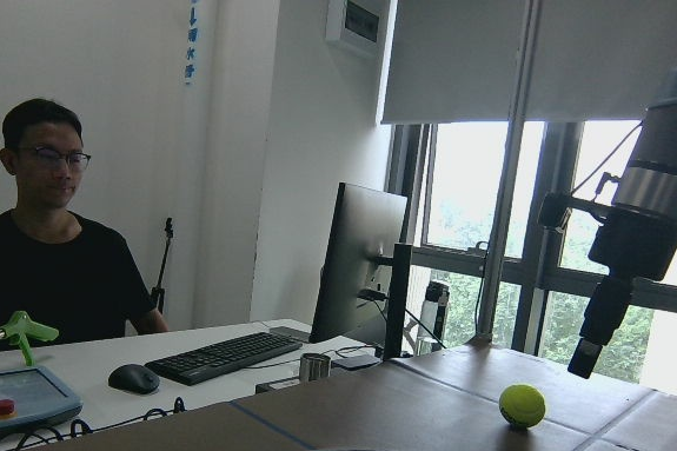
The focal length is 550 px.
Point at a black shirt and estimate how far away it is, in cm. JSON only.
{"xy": [79, 287], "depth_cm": 146.5}
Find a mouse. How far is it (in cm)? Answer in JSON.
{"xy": [132, 377], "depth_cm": 109.0}
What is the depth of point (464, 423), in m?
0.838
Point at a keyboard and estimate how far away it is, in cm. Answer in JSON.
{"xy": [203, 364], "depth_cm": 123.3}
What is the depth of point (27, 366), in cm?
105.4
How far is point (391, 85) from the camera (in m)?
2.873
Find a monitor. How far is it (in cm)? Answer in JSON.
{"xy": [367, 218], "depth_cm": 117.1}
